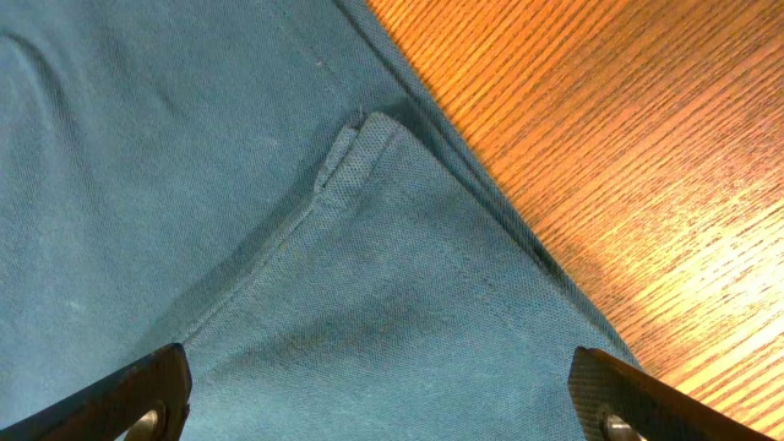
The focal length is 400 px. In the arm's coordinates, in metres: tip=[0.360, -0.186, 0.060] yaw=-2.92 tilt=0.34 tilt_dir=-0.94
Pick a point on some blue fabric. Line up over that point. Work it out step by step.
Blue fabric: pixel (257, 213)
Spot straight below the gripper: (411, 285)
Error right in the picture ≈ -0.066 m
Error up in the picture ≈ 0.028 m
Picture right, in the arm's axes = (cos(yaw), sin(yaw)) = (cos(-2.92), sin(-2.92)) = (-0.976, -0.220)
Picture up, in the arm's axes = (-sin(yaw), cos(yaw)) = (0.220, -0.976)
Move = error right × picture right + error up × picture up = -0.066 × (-0.976, -0.220) + 0.028 × (0.220, -0.976) = (0.071, -0.013) m
Target = tip + move = (0.360, -0.186) + (0.071, -0.013) = (0.431, -0.199) m
Length of the move = √(0.071² + (-0.013)²) = 0.072 m
Lined up before the move (within 0.02 m)? 0.072 ≥ 0.02, so no
